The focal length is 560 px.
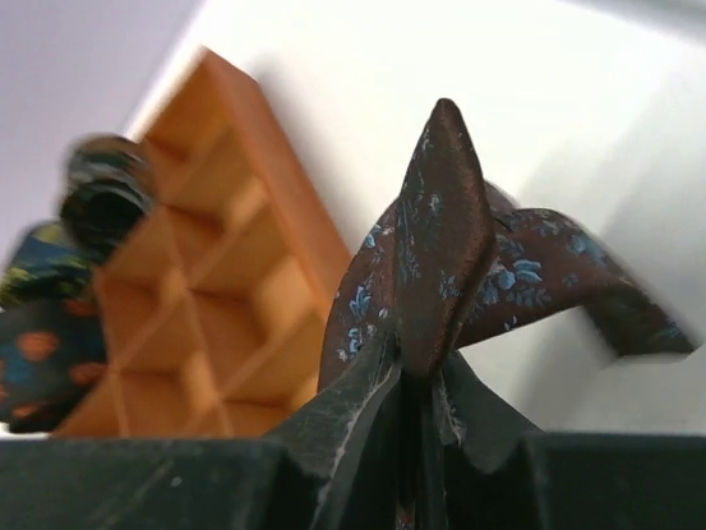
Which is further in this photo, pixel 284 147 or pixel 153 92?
pixel 153 92

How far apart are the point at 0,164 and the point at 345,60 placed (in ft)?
1.214

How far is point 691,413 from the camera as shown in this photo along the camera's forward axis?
0.197 m

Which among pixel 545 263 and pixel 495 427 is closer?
pixel 495 427

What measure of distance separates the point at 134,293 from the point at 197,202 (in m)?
0.093

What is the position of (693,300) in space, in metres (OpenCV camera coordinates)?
(0.137, 0.014, 0.208)

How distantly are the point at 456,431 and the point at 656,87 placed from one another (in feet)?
0.761

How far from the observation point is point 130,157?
429mm

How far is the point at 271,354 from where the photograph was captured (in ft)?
0.973

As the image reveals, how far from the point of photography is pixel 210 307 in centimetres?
36.0

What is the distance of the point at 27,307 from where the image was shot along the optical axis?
395 mm

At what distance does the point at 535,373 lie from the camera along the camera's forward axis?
0.244 m

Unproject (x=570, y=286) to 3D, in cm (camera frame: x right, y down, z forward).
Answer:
(6.3, 0.6, 15.4)

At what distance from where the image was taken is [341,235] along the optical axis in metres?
0.355

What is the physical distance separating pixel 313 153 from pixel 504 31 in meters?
0.152

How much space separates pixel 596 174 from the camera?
0.822ft

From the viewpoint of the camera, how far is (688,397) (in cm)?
19.9

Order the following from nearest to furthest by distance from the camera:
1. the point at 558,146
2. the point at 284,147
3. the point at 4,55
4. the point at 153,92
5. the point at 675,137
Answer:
1. the point at 675,137
2. the point at 558,146
3. the point at 284,147
4. the point at 4,55
5. the point at 153,92

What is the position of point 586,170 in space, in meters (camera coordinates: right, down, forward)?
(0.112, -0.045, 0.255)

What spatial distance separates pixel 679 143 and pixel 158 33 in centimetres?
51.2

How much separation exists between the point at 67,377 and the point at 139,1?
36.4 centimetres

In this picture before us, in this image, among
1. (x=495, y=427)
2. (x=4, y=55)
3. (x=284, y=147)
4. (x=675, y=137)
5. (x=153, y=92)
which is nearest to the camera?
(x=495, y=427)
